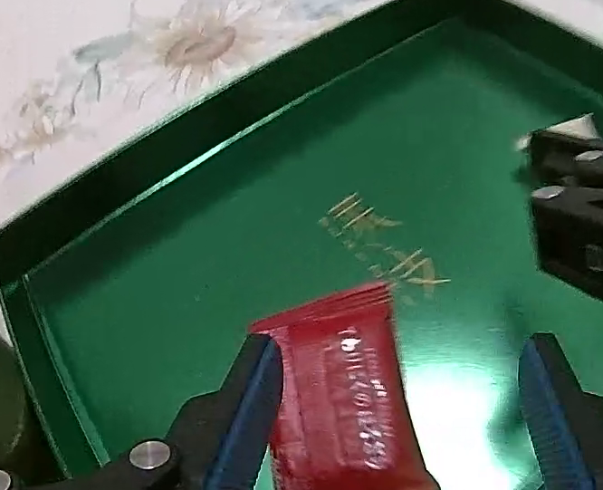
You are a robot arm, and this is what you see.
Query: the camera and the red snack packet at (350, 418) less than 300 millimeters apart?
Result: yes
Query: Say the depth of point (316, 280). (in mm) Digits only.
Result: 220
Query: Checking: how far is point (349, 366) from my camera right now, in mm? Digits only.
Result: 186
